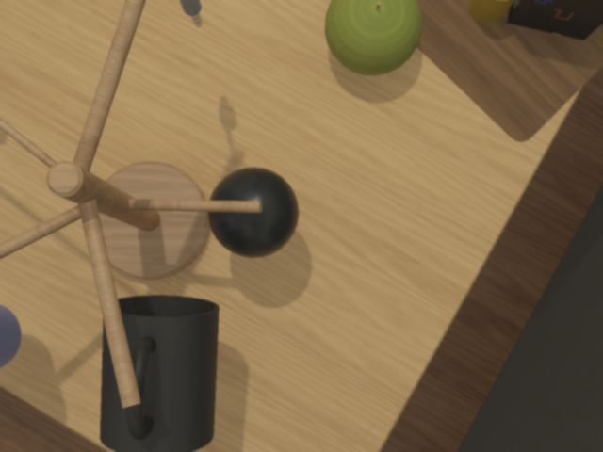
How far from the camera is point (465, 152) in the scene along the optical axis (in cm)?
61.7

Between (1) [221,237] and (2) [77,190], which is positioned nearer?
(2) [77,190]

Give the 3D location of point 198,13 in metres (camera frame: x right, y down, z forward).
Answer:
(-0.072, -0.147, 0.498)

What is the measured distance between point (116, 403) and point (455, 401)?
1070 millimetres

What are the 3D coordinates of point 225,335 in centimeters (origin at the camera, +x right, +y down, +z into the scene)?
(-6.4, 9.2, 60.2)

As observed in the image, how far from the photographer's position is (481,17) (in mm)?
615

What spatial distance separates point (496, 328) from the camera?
142.6 cm

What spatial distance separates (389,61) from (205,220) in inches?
7.78

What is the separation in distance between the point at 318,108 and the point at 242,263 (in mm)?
148

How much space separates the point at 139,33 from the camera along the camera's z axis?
62.8 centimetres

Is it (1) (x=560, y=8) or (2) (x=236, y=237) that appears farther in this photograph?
(1) (x=560, y=8)

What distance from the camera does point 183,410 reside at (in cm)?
45.7

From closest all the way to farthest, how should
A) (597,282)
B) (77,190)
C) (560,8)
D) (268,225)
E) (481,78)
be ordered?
(77,190), (268,225), (560,8), (481,78), (597,282)

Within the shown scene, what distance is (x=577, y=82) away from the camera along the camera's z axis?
62.1 centimetres

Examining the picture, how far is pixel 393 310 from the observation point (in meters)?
0.604

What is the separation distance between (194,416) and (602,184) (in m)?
1.215

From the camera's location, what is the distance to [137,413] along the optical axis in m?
0.415

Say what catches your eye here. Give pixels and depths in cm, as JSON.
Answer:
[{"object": "mug", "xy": [167, 376], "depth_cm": 45.0}]
